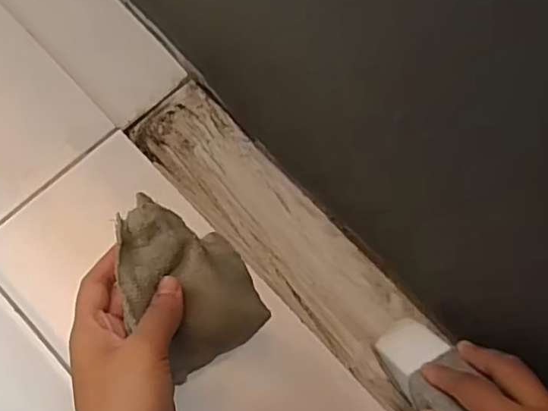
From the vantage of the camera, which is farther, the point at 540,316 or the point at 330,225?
the point at 330,225

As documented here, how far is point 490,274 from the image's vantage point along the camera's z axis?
1.427 feet

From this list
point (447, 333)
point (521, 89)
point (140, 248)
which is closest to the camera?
point (140, 248)

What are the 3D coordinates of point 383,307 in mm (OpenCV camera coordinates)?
(81, 80, 463)

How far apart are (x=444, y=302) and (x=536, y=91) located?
15.4 cm

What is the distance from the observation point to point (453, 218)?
446 millimetres

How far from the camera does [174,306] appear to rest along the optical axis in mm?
311

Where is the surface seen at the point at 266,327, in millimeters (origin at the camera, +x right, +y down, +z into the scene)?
(-7, 99, 468)

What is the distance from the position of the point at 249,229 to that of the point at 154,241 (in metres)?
0.15

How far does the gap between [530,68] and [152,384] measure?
0.29 meters

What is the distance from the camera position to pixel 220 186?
0.48 m

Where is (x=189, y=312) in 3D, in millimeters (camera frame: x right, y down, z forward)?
(-48, 60, 324)

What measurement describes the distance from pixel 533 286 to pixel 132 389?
0.923 ft

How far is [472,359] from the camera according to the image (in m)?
0.39

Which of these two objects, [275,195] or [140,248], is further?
[275,195]

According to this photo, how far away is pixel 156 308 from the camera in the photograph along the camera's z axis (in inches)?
11.96

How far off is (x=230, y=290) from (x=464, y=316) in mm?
199

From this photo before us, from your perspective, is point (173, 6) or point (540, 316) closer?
point (540, 316)

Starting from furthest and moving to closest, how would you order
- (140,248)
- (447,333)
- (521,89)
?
(447,333) → (521,89) → (140,248)

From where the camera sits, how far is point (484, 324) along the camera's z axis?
43.9cm

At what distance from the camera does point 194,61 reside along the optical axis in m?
0.49

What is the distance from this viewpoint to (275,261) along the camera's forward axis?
46.4cm

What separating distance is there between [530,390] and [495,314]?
0.09m
